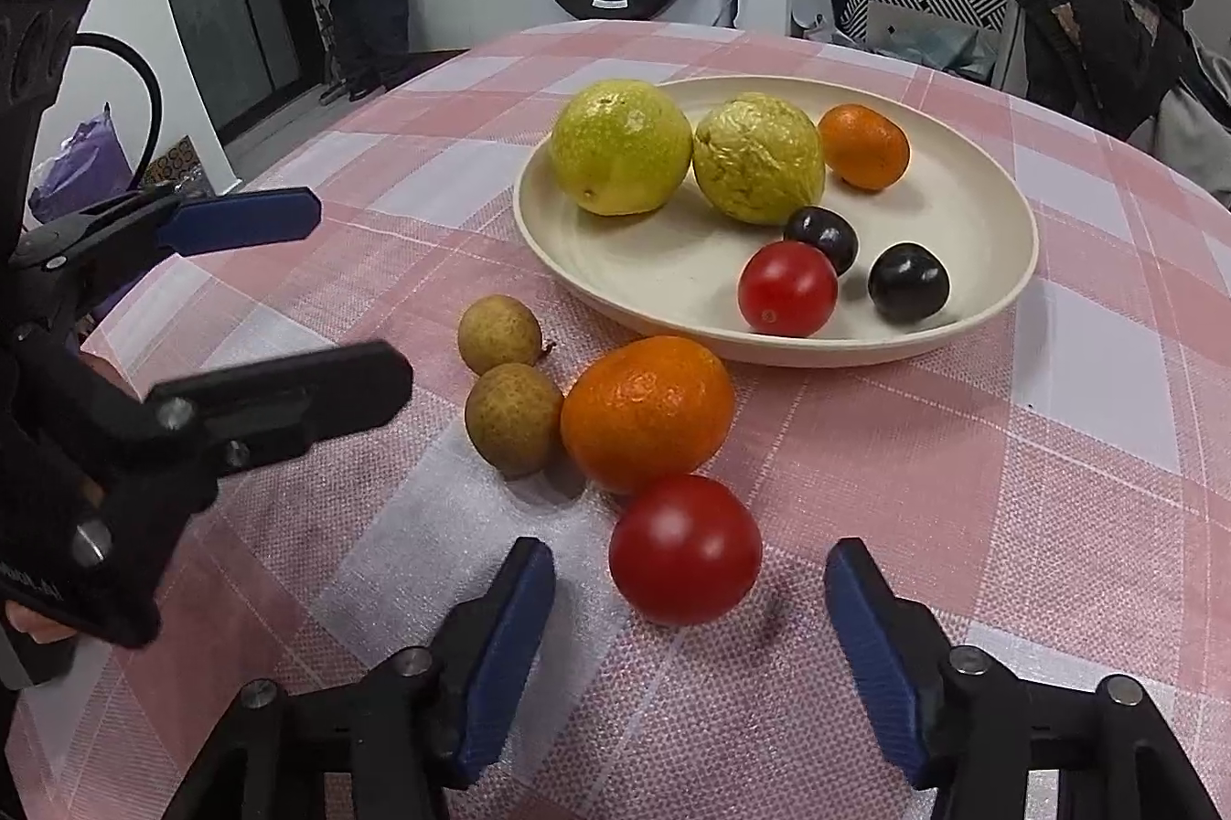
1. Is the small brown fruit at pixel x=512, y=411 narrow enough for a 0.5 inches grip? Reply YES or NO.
NO.
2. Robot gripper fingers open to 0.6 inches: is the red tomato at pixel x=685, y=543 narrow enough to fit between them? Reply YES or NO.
NO.
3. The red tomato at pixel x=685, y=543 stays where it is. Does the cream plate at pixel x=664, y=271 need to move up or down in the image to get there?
Down.
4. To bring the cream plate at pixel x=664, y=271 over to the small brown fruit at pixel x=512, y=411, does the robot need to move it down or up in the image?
Down.
